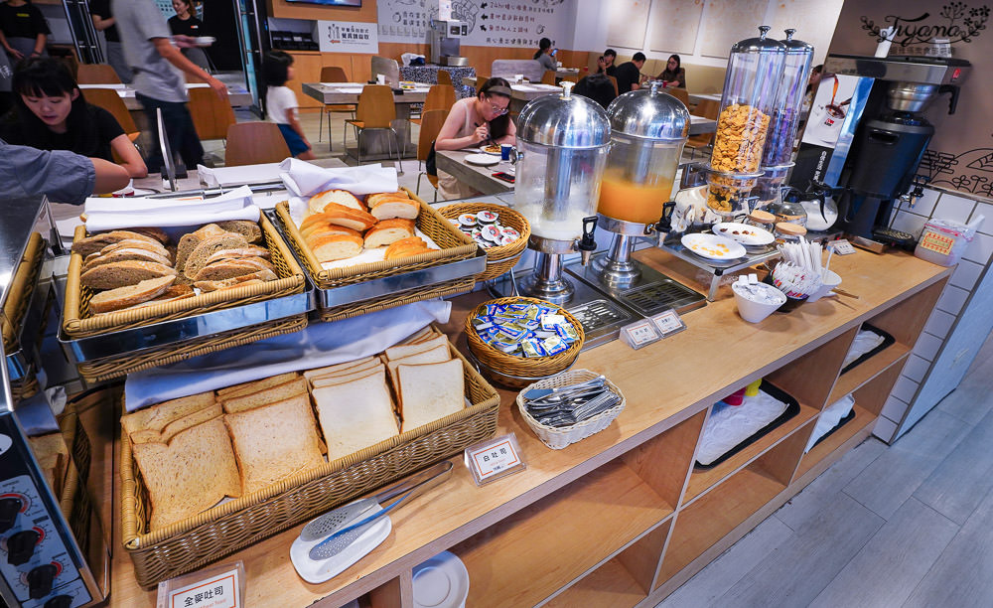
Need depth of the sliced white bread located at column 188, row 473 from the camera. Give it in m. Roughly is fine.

0.91 metres

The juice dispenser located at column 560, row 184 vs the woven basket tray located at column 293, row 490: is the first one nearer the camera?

No

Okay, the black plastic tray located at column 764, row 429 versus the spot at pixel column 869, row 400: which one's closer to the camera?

The black plastic tray located at column 764, row 429

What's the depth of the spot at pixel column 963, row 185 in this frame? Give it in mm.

1939 millimetres

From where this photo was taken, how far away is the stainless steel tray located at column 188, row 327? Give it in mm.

813 millimetres

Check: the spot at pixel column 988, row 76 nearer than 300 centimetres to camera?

Yes

